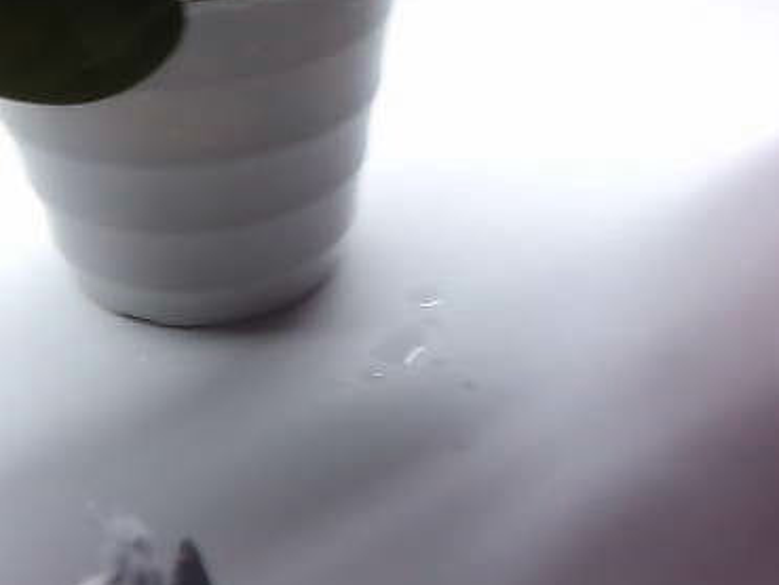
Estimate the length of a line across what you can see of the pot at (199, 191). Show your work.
Actual span ~ 12.2 cm
Edges: (52, 234), (375, 92)
Apparent span = sqrt((375 - 52)**2 + (234 - 92)**2) = 353 px
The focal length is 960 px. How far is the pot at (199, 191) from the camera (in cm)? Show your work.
Distance = focal length * actual span / apparent span = 960 * 12.2 / 353 = 33.2 cm
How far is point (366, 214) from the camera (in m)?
0.402
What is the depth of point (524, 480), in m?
0.275
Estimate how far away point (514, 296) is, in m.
0.348
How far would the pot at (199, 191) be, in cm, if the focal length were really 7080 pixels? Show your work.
Distance = focal length * actual span / apparent span = 7080 * 12.2 / 353 = 244.7 cm
